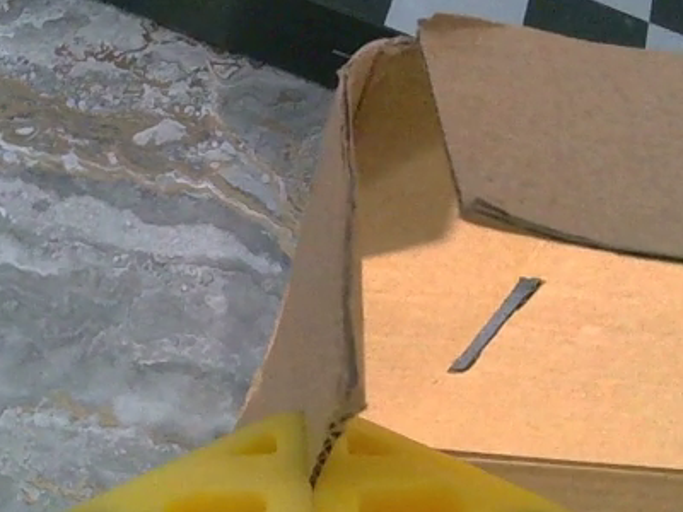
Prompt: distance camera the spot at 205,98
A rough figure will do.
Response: about 8 in

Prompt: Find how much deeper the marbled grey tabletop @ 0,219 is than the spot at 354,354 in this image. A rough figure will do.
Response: about 5 in

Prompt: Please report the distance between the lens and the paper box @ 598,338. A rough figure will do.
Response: about 6 in

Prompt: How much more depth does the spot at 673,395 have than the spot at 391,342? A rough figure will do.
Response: about 1 in

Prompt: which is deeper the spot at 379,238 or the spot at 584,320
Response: the spot at 584,320

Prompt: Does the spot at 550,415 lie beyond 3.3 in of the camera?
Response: yes

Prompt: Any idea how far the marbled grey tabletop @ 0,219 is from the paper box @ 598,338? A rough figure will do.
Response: about 6 in

